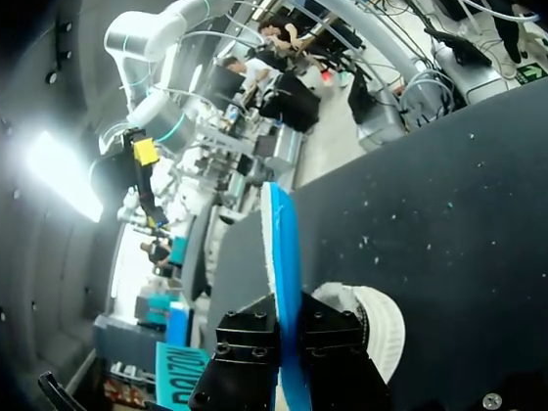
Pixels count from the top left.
Need to know if the insole seen at <280, 237> is further from the camera than pixel <429, 250>. Write 1 for yes and 0 for no.
Answer: 0
Now find how far pixel <293, 142> is from the insole seen at <280, 237>. Report lengths in mm. A rough figure will do. Number only.
Answer: 1997
Need to know the nearer one: pixel <183, 207> or pixel <379, 360>.
Answer: pixel <379, 360>
Tell me how far into the scene pixel <418, 71> sits, measured from the camera. Report lengths in mm. A rough figure will do. Number only.
Answer: 579
